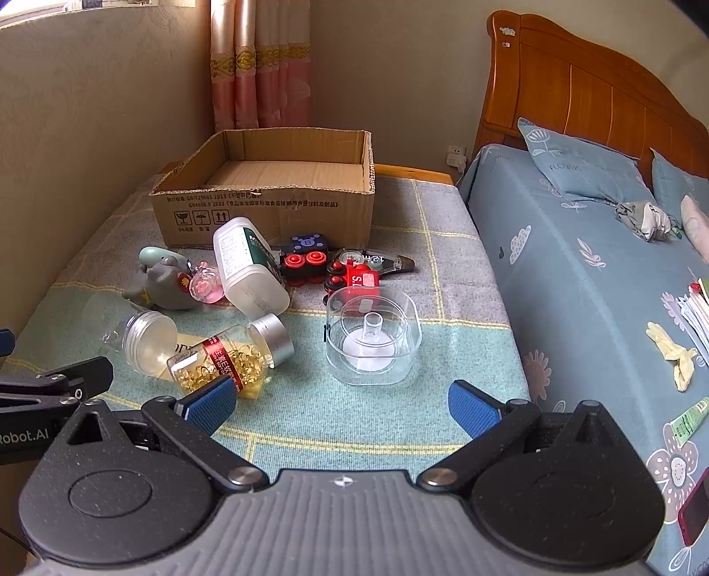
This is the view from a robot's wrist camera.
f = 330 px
I want to know how far the blue train located at column 306, row 255 is from the camera. In centimeters, please.

33.1 cm

Depth of the tape dispenser located at column 381, row 262 from the viewer? In centimeters, please.

35.1 cm

please estimate depth for pixel column 511, row 366
In centimeters, please.

27.6 cm

